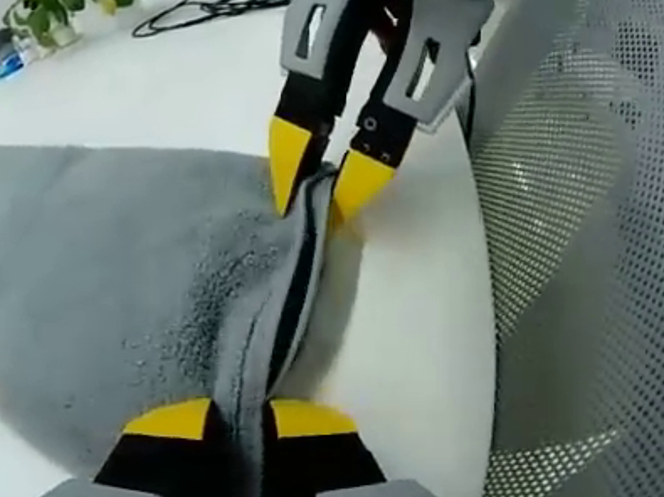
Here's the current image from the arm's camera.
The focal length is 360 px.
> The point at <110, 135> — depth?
Its depth is about 250 mm.
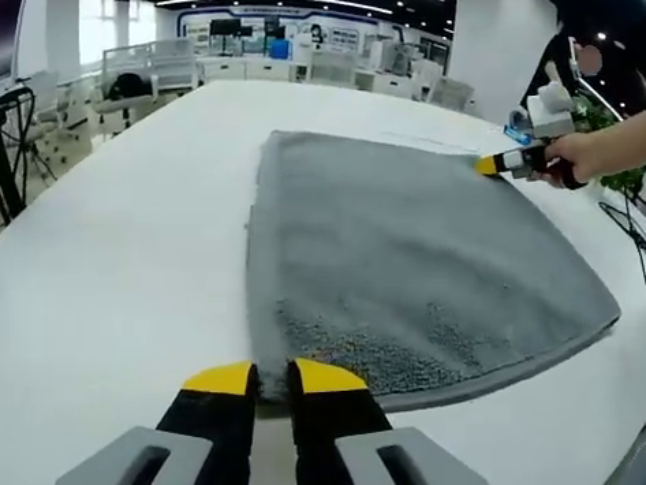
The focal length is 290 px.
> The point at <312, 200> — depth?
Its depth is about 255 mm.
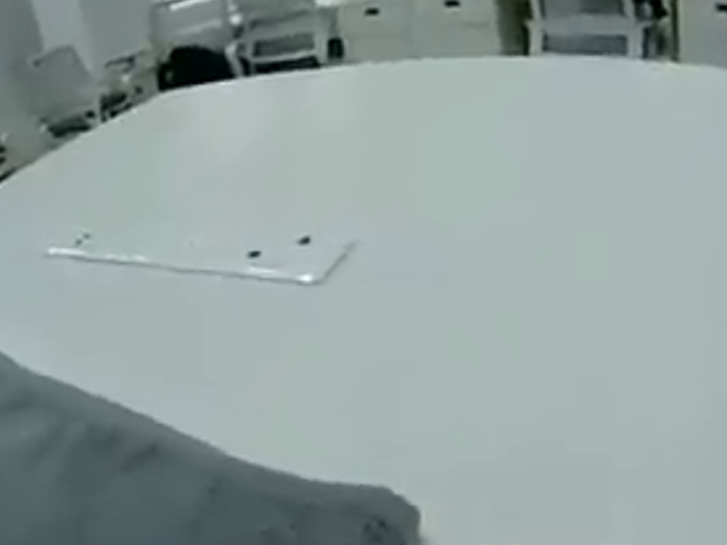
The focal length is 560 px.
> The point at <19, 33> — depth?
Its depth is about 4044 mm.
